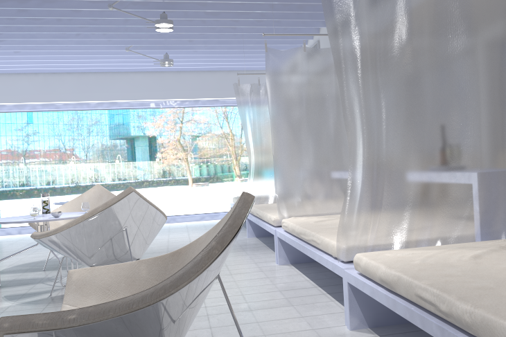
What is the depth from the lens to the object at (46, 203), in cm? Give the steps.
Edges: (45, 192), (46, 214)
Real span across the view ≈ 17.9 cm
Apparent span = sqrt((46 - 45)^2 + (214 - 192)^2) = 22 px
Focal length ≈ 610 px
Depth = focal length * real span / apparent span = 610 * 17.9 / 22 = 496.3 cm
